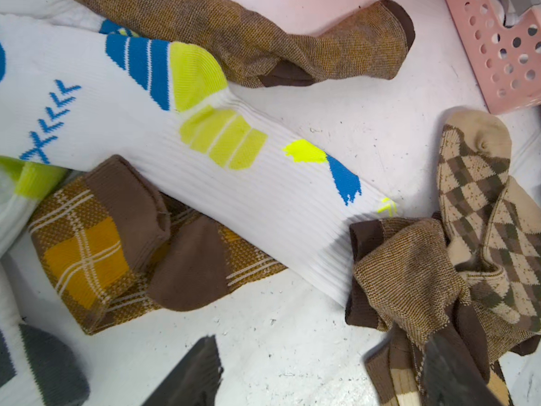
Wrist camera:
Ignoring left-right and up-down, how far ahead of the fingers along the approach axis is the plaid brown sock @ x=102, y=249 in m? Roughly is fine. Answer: 0.07
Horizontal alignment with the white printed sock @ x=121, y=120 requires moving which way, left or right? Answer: left
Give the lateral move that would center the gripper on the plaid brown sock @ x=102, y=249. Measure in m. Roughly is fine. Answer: 0.11 left
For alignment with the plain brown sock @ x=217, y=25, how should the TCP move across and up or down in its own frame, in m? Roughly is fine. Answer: 0.06 left and 0.08 up
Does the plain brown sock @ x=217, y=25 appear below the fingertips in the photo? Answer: no
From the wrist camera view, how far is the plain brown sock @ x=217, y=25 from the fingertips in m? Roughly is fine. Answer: 0.20
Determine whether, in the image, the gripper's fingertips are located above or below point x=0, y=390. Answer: above
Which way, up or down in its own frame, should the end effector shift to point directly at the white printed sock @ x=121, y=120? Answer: up
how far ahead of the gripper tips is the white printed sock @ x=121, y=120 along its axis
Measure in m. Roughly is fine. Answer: 0.12
